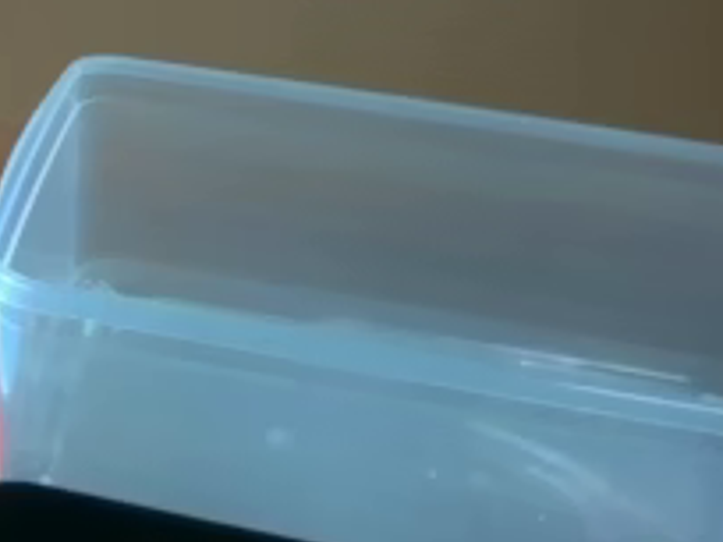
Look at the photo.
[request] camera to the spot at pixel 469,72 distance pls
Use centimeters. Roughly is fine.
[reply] About 62 cm from the camera.
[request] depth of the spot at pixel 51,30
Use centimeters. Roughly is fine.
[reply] It's about 58 cm away.
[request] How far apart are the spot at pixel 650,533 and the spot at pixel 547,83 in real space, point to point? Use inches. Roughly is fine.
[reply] Around 14 in, point to point.
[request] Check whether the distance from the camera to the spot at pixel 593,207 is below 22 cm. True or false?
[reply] false
